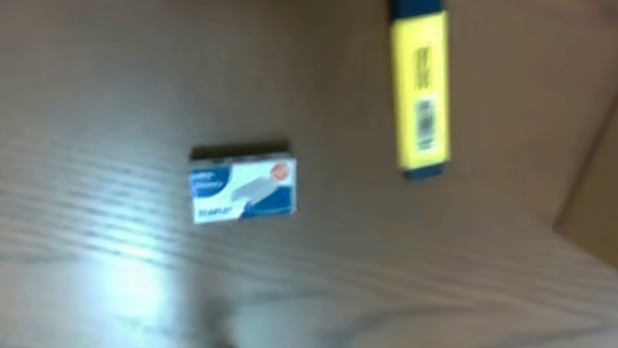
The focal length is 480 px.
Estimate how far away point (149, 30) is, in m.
0.222
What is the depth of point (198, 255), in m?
0.268
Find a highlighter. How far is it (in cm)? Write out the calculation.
Location: (419, 15)
Edge pixels: (392, 62), (447, 60)
Size in pixels = sqrt((447 - 392)^2 + (62 - 60)^2) = 55 px
Physical size: about 2.6 cm
Depth = focal length * physical size / size in pixels = 480 * 2.6 / 55 = 22.7 cm
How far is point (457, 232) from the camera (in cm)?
28.8
